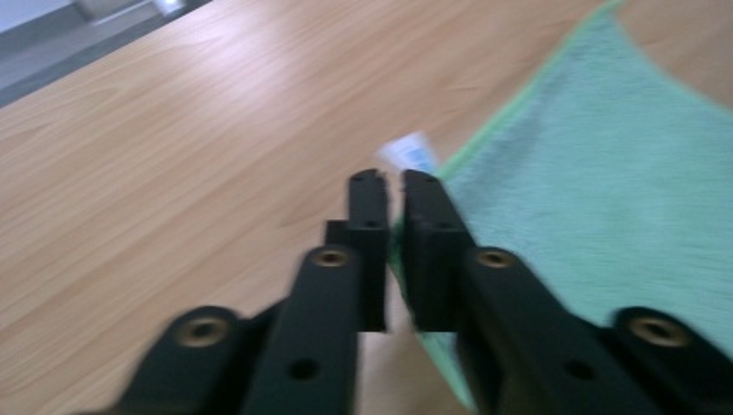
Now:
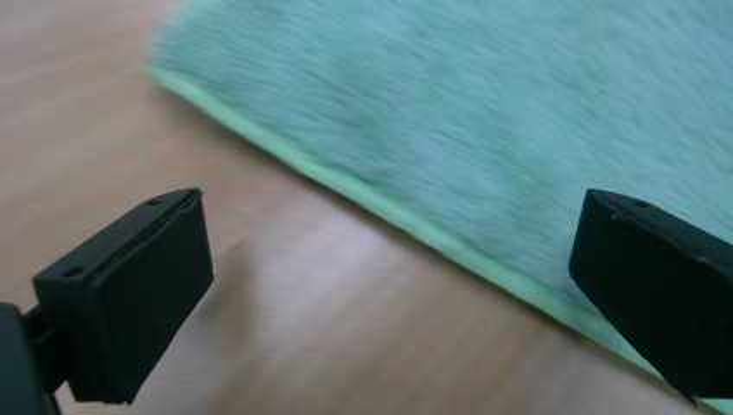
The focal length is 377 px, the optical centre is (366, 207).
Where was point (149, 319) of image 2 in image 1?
on the gripper
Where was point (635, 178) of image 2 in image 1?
out of view
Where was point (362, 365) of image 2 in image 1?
out of view
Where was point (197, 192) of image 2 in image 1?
on the gripper
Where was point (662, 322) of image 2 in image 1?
on the gripper
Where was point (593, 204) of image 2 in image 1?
on the gripper
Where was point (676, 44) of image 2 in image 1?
out of view
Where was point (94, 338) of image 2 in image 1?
on the gripper
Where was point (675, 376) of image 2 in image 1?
on the gripper
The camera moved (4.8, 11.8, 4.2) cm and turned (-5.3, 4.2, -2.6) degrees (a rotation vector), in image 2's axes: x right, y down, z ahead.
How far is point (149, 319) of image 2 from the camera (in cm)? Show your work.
In image 1: it moves with the camera, so can't triangulate
Depth ≈ 6.5 cm
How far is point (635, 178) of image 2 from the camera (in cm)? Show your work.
In image 1: out of view, so can't triangulate
Depth ≈ 10.8 cm
